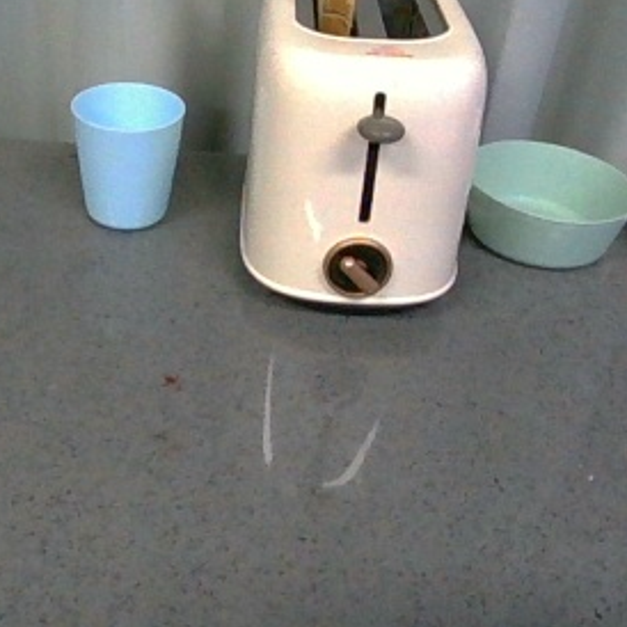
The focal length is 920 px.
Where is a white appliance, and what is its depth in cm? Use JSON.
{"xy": [364, 115], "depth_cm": 48.3}
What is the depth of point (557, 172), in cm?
70.0
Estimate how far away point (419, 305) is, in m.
0.585
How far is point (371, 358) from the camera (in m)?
0.535
